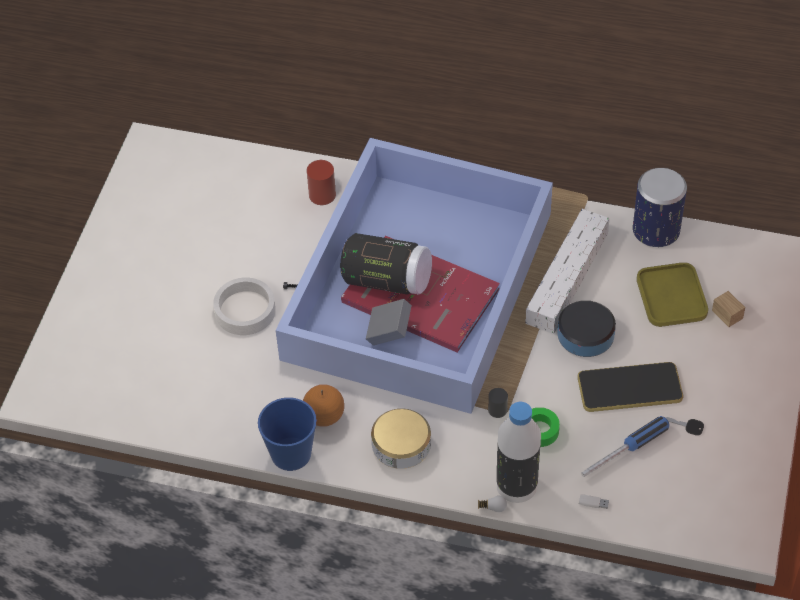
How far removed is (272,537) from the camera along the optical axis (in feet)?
7.716

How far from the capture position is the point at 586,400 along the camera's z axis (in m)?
2.646

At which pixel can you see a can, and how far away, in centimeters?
(586, 328), 269.2 centimeters

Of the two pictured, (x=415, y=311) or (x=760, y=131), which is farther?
(x=760, y=131)

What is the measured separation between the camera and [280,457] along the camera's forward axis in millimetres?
2558

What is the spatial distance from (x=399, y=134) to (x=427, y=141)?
0.068 metres

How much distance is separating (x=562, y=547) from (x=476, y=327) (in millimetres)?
906

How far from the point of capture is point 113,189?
2928 millimetres

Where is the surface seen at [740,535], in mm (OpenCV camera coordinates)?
(469, 324, 2513)

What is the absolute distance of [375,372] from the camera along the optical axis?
8.690ft

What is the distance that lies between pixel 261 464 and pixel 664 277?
685mm

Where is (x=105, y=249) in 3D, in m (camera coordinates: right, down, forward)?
(-0.460, -0.079, 2.852)

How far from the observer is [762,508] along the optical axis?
2.538m

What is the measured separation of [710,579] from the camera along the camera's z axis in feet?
11.346

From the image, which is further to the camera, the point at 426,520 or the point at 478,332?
the point at 426,520

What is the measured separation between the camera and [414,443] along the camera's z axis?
2.576 metres

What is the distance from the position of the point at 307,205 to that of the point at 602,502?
2.311 ft

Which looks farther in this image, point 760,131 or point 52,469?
point 760,131
